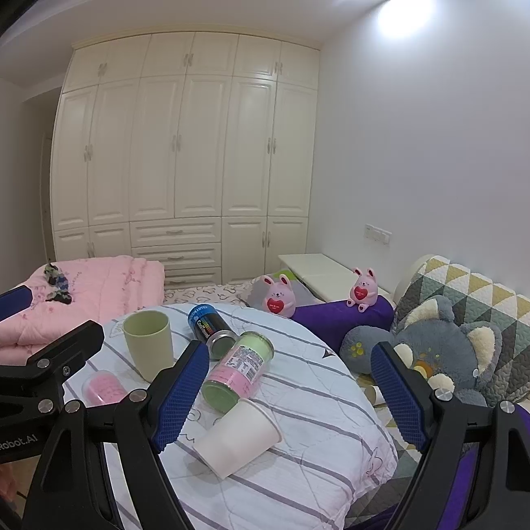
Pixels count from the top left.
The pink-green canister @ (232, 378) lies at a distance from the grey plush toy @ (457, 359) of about 25.3 in.
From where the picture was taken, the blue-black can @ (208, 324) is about 16.9 in away.
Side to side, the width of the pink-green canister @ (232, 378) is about 2.3 in.
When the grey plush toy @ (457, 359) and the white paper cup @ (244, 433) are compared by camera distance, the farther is the grey plush toy.
